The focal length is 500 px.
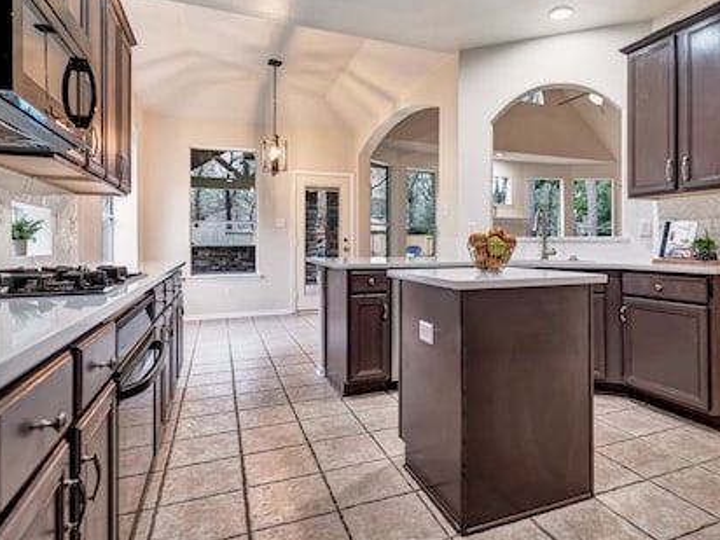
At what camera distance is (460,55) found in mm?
4347

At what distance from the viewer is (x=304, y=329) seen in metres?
6.00

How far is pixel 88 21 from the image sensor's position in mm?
2395

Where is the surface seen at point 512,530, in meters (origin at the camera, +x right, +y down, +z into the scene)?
(0.56, 0.94, 1.81)

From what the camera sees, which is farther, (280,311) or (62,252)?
(280,311)

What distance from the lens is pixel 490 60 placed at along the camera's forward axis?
13.8ft

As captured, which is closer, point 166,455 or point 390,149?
point 166,455

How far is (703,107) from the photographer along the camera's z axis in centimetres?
272

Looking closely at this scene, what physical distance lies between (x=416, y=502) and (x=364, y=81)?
497 centimetres

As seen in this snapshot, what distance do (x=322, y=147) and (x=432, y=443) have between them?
5.82 meters

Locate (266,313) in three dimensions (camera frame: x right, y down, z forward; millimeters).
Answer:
(-1225, 581, 7114)

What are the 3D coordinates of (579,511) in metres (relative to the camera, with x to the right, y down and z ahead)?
(0.85, 0.93, 1.89)

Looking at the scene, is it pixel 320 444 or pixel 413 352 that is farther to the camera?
pixel 320 444

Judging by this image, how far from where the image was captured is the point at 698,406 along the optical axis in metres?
2.57

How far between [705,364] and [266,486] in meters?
2.30

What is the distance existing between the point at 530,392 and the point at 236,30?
453 cm

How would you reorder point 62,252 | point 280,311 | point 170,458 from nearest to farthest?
1. point 170,458
2. point 62,252
3. point 280,311

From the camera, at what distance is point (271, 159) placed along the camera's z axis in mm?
5429

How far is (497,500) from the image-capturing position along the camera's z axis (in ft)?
6.07

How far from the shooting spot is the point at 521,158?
26.7 ft

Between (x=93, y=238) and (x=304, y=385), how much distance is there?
2.00 m

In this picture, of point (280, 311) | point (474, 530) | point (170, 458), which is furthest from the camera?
point (280, 311)

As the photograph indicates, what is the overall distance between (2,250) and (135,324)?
962 mm
